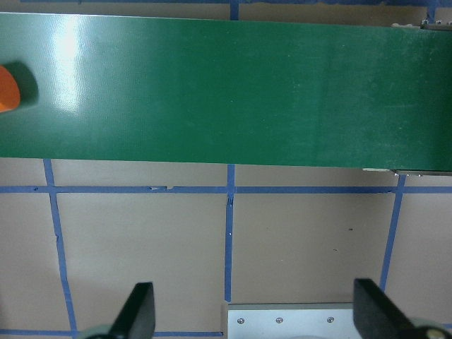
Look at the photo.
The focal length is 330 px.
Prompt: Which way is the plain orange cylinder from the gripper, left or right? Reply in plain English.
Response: Relative to the gripper, the plain orange cylinder is on the left.

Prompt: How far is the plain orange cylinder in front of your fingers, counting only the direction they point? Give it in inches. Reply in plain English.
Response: Along the gripper's pointing direction, the plain orange cylinder lies ahead of the fingertips by 7.3 inches.

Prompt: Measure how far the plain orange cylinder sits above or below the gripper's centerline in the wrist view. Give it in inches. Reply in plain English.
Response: On the wrist cam picture, the plain orange cylinder is away from where the fingers aim, vertically, by 4.5 inches up.

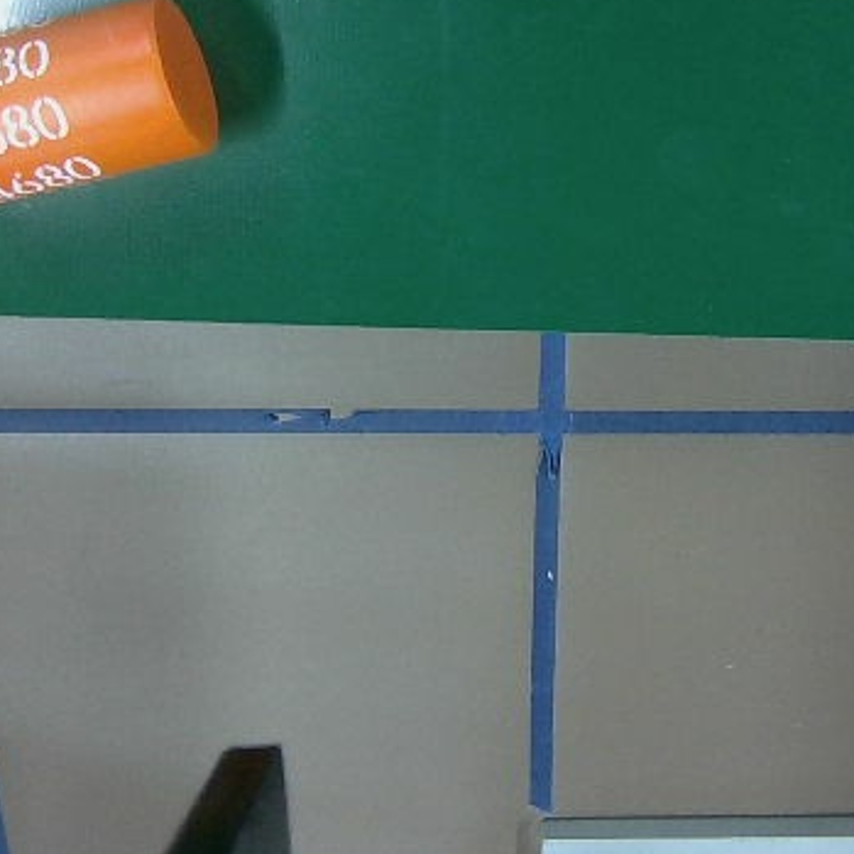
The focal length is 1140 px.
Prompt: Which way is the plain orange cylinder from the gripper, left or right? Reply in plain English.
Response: Relative to the gripper, the plain orange cylinder is on the left.

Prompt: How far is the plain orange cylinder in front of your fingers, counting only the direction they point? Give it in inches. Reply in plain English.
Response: Along the gripper's pointing direction, the plain orange cylinder lies ahead of the fingertips by 6.5 inches.

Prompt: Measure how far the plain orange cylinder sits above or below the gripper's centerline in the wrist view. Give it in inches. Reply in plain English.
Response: On the wrist cam picture, the plain orange cylinder is away from where the fingers aim, vertically, by 4.3 inches up.

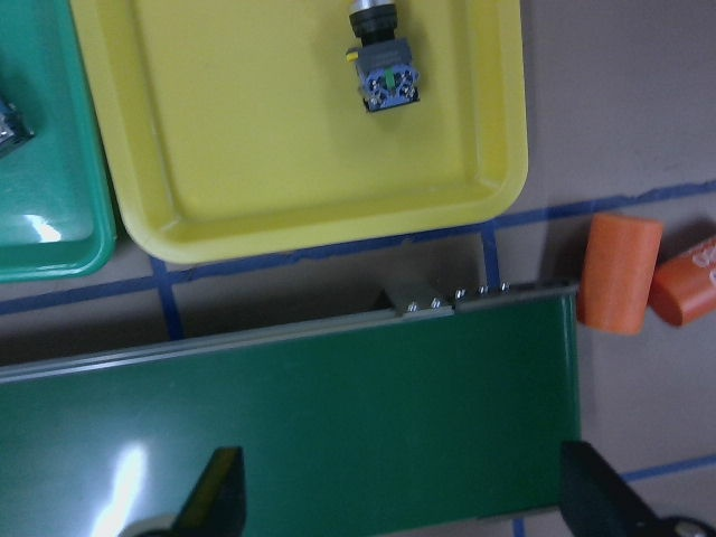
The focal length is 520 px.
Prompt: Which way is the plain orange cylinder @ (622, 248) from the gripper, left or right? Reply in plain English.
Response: Relative to the gripper, the plain orange cylinder @ (622, 248) is on the right.

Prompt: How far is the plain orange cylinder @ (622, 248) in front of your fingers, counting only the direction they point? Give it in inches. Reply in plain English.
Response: Along the gripper's pointing direction, the plain orange cylinder @ (622, 248) lies ahead of the fingertips by 7.6 inches.

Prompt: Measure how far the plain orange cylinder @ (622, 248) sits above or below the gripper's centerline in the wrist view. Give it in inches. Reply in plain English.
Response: On the wrist cam picture, the plain orange cylinder @ (622, 248) is away from where the fingers aim, vertically, by 2.0 inches up.

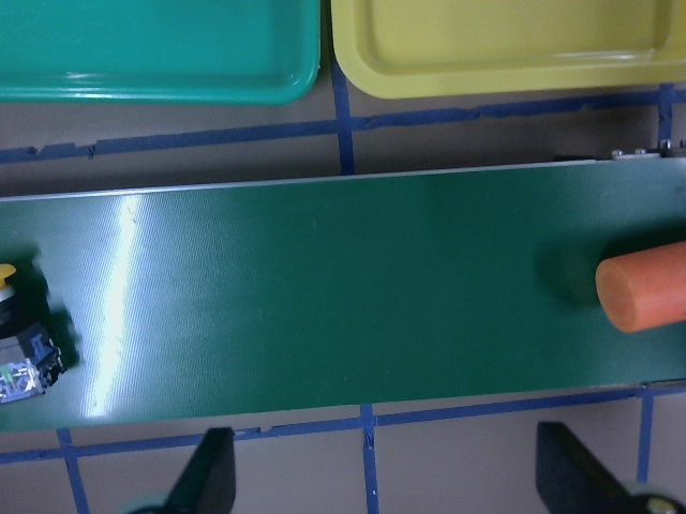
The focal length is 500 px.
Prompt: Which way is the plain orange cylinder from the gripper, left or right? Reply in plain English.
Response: Relative to the gripper, the plain orange cylinder is on the right.

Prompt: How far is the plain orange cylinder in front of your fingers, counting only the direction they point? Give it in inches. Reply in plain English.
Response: Along the gripper's pointing direction, the plain orange cylinder lies ahead of the fingertips by 5.0 inches.

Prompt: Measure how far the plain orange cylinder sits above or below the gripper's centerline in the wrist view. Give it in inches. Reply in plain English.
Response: On the wrist cam picture, the plain orange cylinder is away from where the fingers aim, vertically, by 1.1 inches up.

